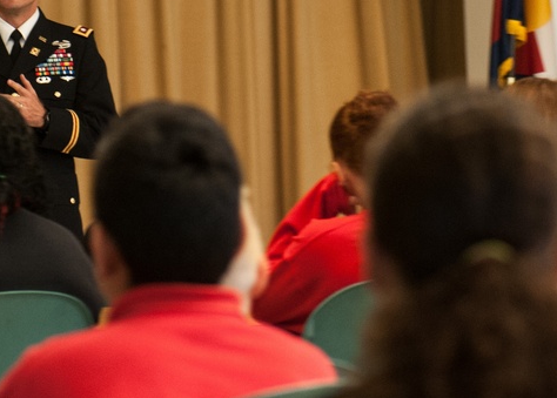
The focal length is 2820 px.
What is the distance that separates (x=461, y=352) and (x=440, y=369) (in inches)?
1.1

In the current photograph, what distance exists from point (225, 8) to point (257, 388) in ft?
35.1

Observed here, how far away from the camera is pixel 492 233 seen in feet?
7.07

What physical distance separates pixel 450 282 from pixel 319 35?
12.0 meters

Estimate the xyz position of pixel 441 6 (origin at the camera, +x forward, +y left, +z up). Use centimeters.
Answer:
(1447, -84, 99)

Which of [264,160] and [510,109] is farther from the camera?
[264,160]

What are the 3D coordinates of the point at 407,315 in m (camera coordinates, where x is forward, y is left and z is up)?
(2.06, -0.09, -0.08)

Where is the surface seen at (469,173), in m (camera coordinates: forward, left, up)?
(2.15, -0.15, 0.02)

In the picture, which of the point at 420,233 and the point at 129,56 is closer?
the point at 420,233

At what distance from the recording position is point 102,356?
288 centimetres

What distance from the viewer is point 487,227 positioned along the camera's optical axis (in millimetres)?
2152

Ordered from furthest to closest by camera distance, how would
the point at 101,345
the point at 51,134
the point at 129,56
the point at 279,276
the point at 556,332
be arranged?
1. the point at 129,56
2. the point at 51,134
3. the point at 279,276
4. the point at 101,345
5. the point at 556,332

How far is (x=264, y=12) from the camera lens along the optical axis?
13.9 m

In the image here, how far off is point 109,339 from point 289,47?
1108 cm

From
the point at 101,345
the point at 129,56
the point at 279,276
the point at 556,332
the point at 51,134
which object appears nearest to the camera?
the point at 556,332

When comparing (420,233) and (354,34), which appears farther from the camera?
(354,34)

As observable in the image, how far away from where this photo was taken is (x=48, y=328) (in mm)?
5630

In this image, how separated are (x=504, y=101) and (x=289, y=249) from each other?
413cm

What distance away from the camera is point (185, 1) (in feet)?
44.8

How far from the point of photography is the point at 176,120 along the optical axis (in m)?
3.19

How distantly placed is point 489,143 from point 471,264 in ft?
0.41

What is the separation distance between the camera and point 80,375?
2.86m

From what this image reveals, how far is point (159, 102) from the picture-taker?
11.0 ft
